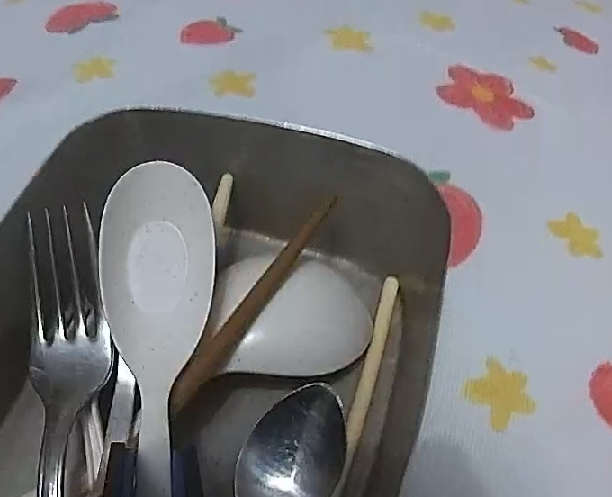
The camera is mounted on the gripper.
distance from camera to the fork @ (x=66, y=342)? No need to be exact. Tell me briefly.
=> About 15 cm from the camera.
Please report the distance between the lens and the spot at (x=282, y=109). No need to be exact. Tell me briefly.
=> 27 cm.
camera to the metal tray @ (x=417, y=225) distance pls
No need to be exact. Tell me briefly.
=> Close to 17 cm.
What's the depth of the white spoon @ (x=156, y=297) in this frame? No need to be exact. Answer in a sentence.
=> That's 15 cm.
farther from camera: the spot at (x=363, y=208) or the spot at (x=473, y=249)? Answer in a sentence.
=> I'd go with the spot at (x=473, y=249).
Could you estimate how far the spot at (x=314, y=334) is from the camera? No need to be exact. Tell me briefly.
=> 16 cm or so.
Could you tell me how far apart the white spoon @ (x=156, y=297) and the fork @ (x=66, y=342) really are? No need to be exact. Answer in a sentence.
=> They're about 3 cm apart.
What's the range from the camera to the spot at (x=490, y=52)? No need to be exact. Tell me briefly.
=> About 32 cm from the camera.
